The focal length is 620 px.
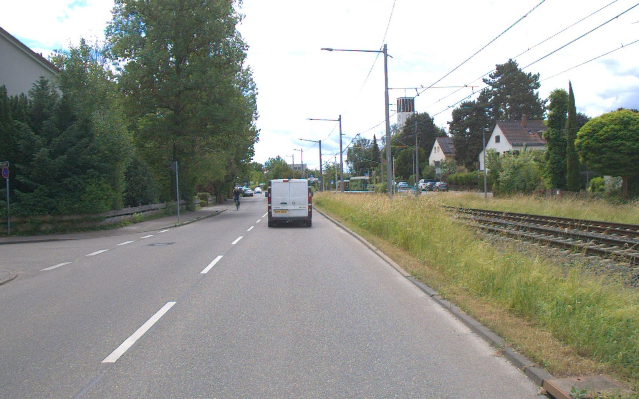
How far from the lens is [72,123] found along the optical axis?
27.6 metres

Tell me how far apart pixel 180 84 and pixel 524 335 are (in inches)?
1355

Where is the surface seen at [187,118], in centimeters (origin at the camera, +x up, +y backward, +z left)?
(532, -4232, 908)

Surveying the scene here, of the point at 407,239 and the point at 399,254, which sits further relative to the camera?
the point at 407,239

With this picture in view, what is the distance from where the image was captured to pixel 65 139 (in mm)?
25498

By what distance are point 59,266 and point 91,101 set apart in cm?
1744

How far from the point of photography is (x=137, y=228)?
89.4 ft

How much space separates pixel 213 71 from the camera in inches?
1515

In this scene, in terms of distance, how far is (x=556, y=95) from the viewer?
51384 millimetres

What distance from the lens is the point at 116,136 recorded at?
27684 mm

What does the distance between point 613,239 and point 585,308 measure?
11892 mm

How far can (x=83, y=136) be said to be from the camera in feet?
89.7

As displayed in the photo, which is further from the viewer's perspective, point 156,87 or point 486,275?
point 156,87

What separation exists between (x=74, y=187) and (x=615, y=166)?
33780 millimetres

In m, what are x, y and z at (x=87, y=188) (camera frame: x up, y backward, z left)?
(0.44, -26.09, 9.81)

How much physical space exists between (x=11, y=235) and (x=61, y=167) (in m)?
3.26

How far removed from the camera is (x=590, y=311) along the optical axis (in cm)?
675

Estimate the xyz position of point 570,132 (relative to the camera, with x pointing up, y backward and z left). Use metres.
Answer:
(4.98, -48.39, -19.49)

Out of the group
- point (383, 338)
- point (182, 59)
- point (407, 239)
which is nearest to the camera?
point (383, 338)

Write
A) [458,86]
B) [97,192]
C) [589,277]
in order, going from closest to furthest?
[589,277] → [97,192] → [458,86]

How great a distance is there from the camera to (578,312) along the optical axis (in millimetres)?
6238

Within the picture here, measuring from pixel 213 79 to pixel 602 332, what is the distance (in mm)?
34878

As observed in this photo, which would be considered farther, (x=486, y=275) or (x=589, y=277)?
(x=486, y=275)
